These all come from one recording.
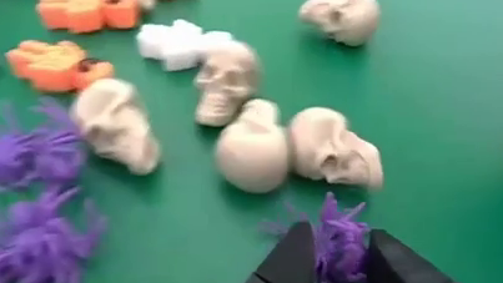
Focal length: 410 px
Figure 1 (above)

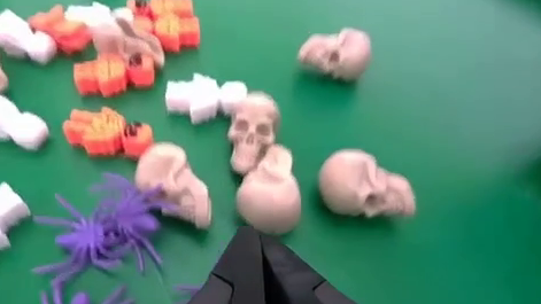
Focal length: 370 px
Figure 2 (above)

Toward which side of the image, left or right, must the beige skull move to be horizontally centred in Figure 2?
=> right
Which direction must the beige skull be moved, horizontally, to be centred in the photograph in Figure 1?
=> left
